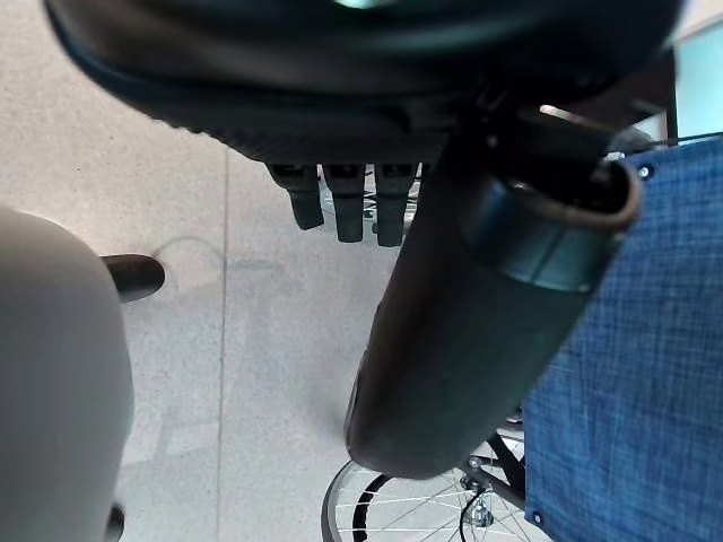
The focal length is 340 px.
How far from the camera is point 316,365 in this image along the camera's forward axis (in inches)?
27.50

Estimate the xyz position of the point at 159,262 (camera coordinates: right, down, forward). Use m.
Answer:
(-0.380, -0.036, 0.597)

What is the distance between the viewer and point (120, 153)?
0.56 metres

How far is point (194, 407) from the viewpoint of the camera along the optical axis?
647 mm

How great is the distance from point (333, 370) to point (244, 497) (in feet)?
1.02

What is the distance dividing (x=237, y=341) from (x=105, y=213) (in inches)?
12.03

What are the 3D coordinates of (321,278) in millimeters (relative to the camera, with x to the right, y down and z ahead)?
(-111, -10, 667)

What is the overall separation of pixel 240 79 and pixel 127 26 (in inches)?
0.51

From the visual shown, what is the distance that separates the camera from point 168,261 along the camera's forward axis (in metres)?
0.61

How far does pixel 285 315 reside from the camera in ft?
2.18

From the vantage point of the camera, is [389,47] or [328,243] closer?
[389,47]

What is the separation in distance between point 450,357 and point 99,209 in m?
0.71

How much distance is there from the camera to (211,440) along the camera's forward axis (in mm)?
663

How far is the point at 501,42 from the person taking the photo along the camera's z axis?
0.04 metres

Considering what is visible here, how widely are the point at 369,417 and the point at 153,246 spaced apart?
66.6cm

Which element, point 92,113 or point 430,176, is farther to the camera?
point 92,113

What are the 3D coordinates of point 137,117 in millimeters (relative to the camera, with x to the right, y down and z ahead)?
(-389, -267, 552)

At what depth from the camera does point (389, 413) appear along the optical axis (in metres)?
0.06

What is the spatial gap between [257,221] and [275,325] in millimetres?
199

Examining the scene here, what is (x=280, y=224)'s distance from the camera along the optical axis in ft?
2.06

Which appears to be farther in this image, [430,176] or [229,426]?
[229,426]
